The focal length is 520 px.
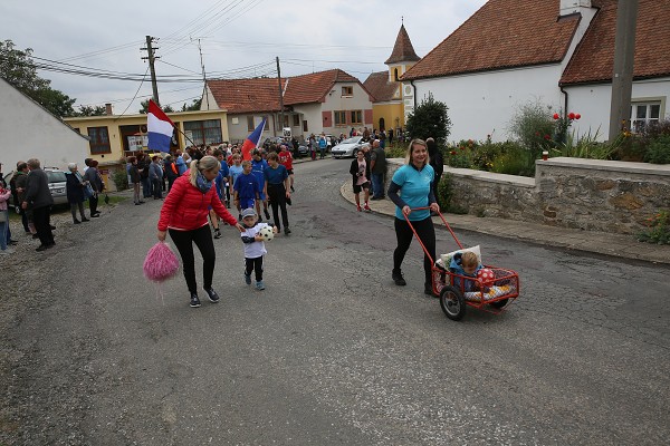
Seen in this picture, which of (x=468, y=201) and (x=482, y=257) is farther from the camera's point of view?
(x=468, y=201)

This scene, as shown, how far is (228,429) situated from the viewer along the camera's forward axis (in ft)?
12.7

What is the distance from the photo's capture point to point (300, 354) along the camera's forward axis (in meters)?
5.09

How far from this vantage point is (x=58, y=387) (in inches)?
185

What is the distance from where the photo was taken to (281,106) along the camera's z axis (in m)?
46.7

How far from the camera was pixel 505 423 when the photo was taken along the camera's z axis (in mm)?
3775

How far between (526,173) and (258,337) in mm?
8780

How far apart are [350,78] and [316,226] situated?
43996 millimetres

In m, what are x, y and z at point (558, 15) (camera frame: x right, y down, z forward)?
(10.10, -9.39, 23.50)

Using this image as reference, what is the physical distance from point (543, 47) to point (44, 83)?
49.5m

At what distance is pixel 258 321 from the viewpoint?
602 cm

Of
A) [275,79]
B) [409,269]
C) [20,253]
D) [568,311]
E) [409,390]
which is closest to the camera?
[409,390]

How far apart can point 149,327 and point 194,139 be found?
137 feet

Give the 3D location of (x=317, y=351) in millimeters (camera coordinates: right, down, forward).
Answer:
(-170, 1268, 5121)

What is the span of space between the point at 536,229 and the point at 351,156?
87.8 ft

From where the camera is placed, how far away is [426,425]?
3.81 metres

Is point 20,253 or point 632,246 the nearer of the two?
point 632,246

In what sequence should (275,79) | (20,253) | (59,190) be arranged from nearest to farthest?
(20,253) → (59,190) → (275,79)

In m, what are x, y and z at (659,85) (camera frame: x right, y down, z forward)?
(11.65, -4.95, 18.72)

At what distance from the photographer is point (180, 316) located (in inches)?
251

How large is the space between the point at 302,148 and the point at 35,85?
31112 millimetres

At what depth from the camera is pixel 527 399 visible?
408cm

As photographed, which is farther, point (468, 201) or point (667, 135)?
point (468, 201)
